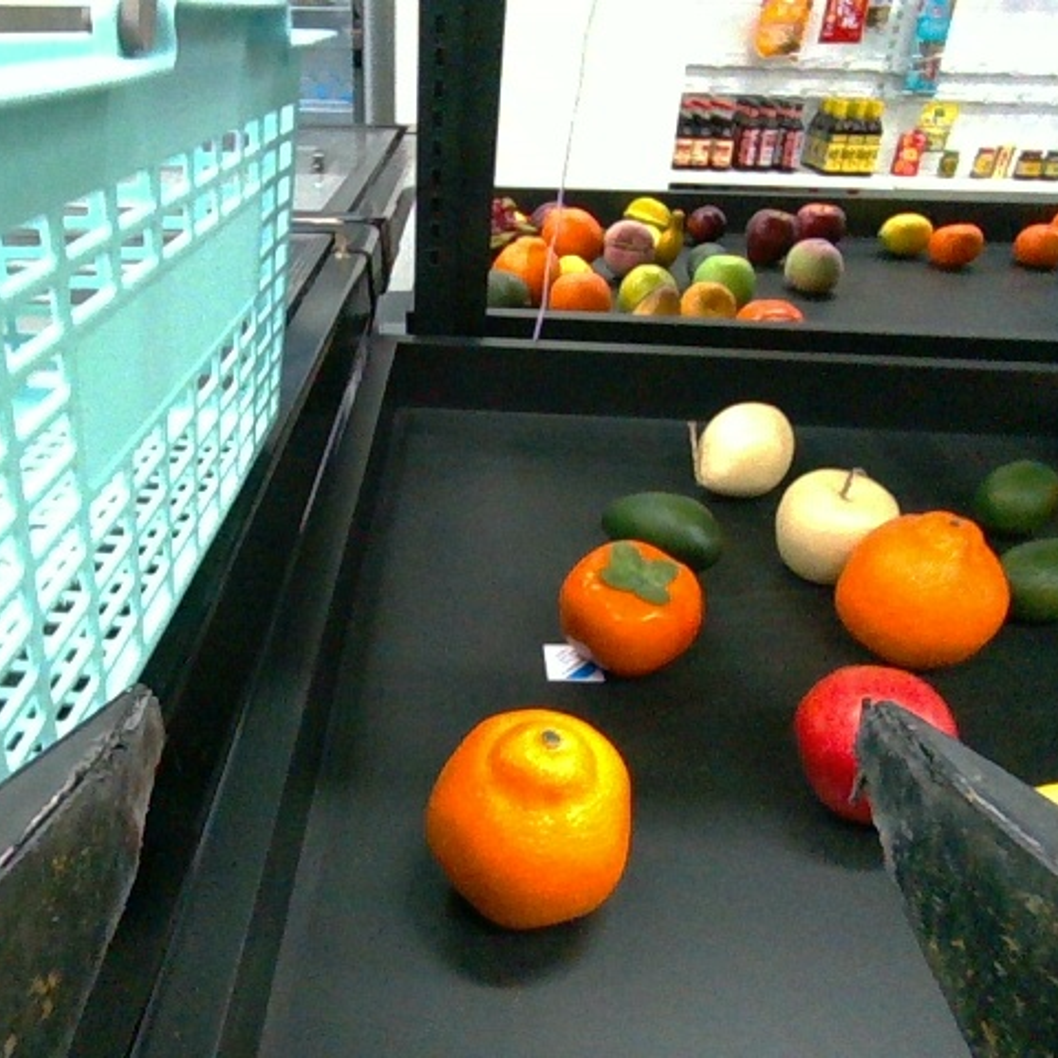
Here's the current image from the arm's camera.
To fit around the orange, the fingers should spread 9.5 centimeters.
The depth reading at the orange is 38.8 centimeters.
